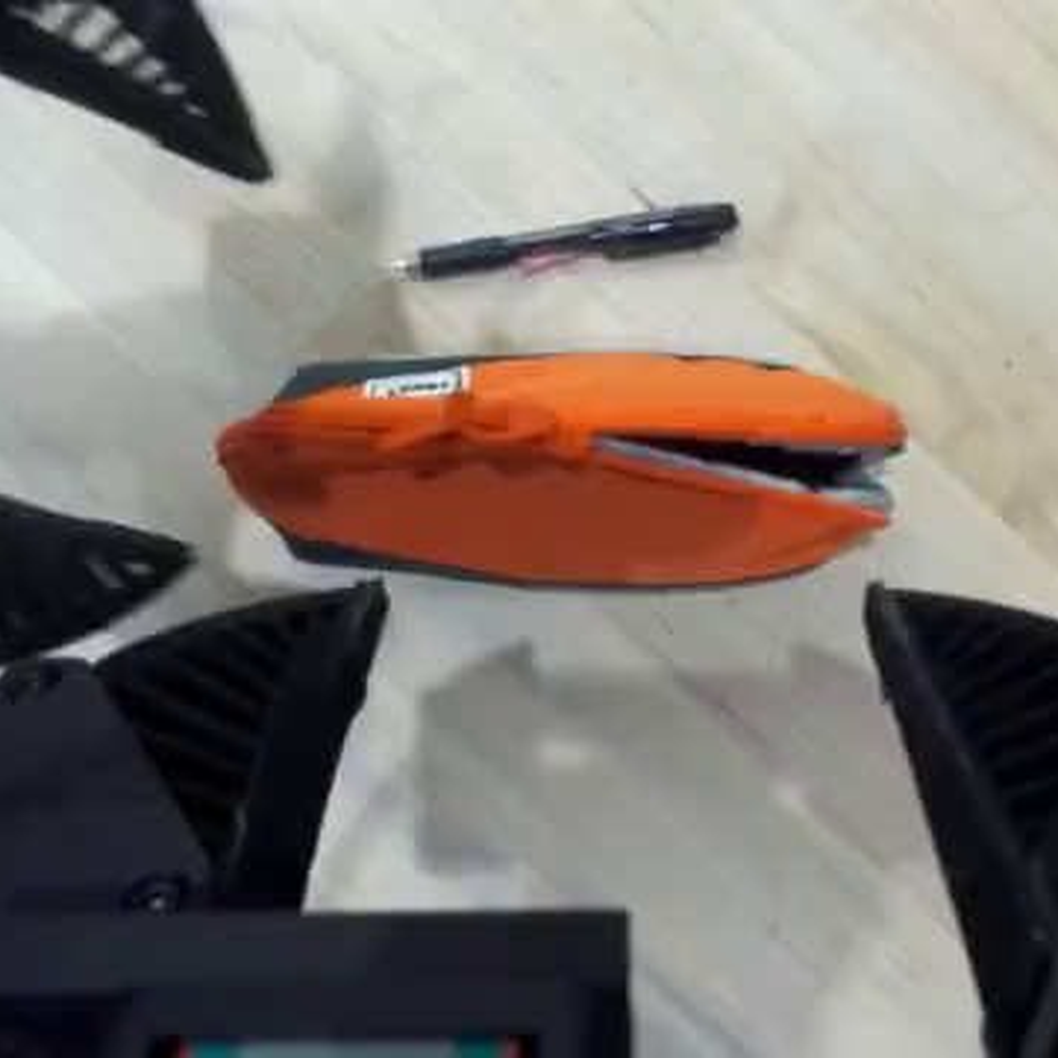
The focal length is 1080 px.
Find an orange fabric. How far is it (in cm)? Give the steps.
Pixel: (462, 480)
Edges: (557, 579), (566, 356)
Span in pixels = sqrt((566 - 557)**2 + (579 - 356)**2) = 223 px
Actual span ~ 7.8 cm
Depth = focal length * actual span / span in pixels = 1080 * 7.8 / 223 = 37.8 cm
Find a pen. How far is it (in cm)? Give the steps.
Pixel: (677, 230)
Edges: (395, 270), (738, 221)
Span in pixels = sqrt((738 - 395)**2 + (270 - 221)**2) = 346 px
Actual span ~ 13.7 cm
Depth = focal length * actual span / span in pixels = 1080 * 13.7 / 346 = 42.8 cm
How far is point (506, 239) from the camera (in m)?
0.424
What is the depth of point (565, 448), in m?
0.326
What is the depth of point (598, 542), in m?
0.366
